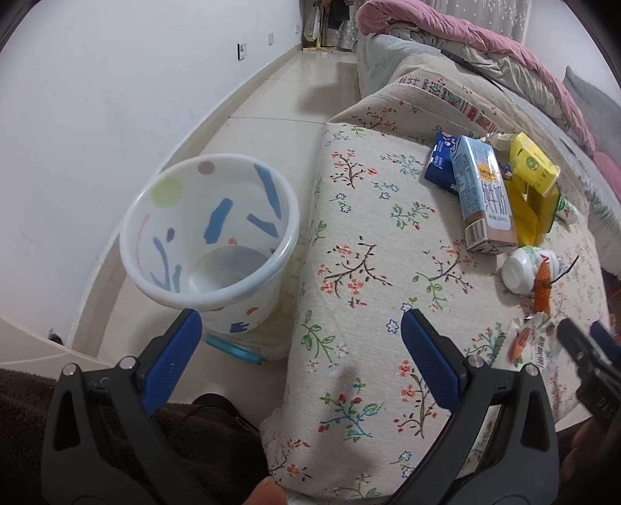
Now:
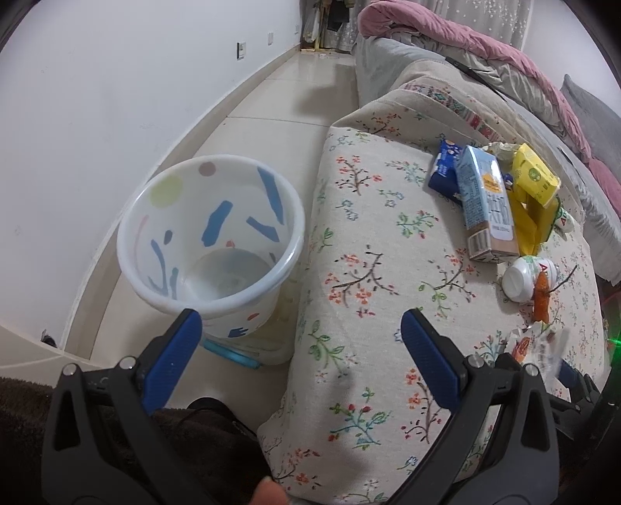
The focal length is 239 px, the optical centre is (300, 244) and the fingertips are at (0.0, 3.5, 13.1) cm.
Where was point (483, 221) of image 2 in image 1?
[479, 210]
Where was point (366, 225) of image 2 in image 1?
[359, 217]
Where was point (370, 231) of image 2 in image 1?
[363, 223]
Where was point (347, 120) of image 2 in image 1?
[343, 116]
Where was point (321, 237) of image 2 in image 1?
[315, 230]
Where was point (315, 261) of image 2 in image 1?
[310, 254]
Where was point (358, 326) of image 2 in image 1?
[350, 317]
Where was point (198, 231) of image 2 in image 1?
[201, 229]
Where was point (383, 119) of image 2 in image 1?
[379, 113]
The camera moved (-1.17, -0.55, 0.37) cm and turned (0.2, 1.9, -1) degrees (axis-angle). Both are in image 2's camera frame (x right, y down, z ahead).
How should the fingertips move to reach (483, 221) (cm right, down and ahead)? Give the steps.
Same point in image 1: (479, 210)
Lens distortion: too large to triangulate
Estimated depth: about 16.8 cm
Right of the camera: about 16.4 cm
Down from the camera: about -2.1 cm
From the fingertips = (right, down, depth) - fingertips = (16.4, -2.1, 16.8) - (0.0, 3.5, 13.1) = (16.4, -5.6, 3.7) cm
Between the fingers? no
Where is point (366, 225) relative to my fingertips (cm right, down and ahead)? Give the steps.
Same point in image 1: (359, 217)
Lens distortion: small
Corrected for the turn = (359, 217) rotated by (-0.2, -1.9, 1) degrees = (351, 219)
Parallax in x = 351 - 366 = -15 px
Pixels from centre = 351 - 300 = 51 px
Depth = (focal length * move right - pixels from centre * move ahead) / parallax = (239 * (-1.17) - 51 * 0.37) / (-15) = (-279.63 - 18.87) / (-15) = -298.5 / (-15) = 19.9 cm
Right of the camera = (x - centre x) * depth / focal length = (366 - 300) * 19.9 / 239 = 5.5 cm
Down from the camera = (y - centre y) * depth / focal length = (225 - 244) * 19.9 / 239 = -1.6 cm
From the fingertips = (right, down, depth) - fingertips = (5.5, -1.6, 19.9) - (0.0, 3.5, 13.1) = (5.5, -5.1, 6.8) cm
Between the fingers? no
